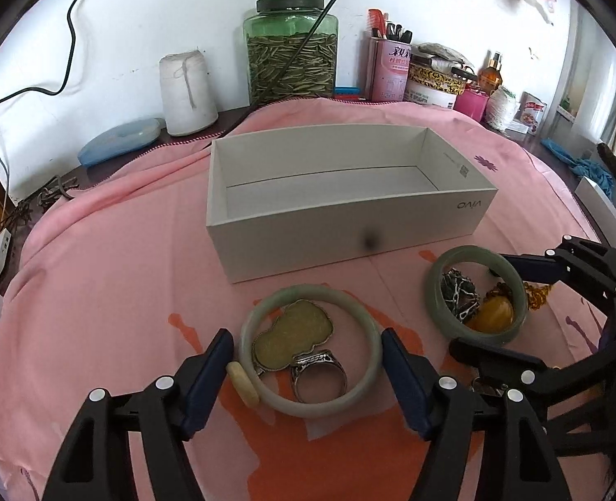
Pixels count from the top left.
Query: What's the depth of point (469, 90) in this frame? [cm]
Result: Roughly 32.2 cm.
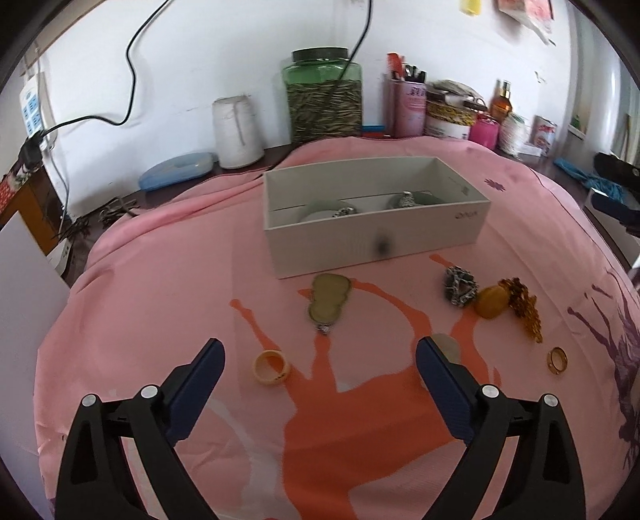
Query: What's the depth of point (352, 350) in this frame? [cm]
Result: Roughly 14.2 cm.
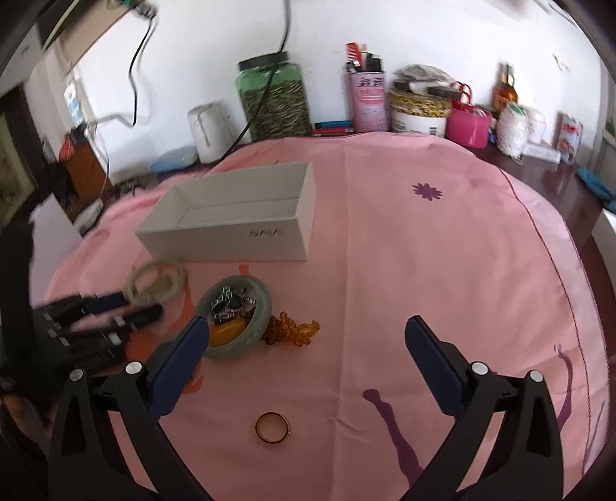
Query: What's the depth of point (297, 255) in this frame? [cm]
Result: Roughly 19.6 cm.
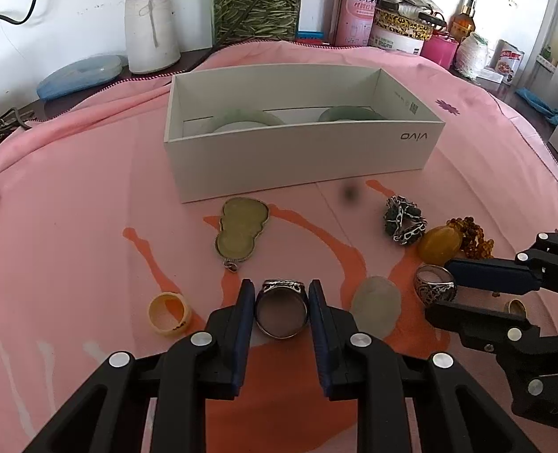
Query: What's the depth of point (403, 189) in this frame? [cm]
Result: Roughly 17.9 cm.
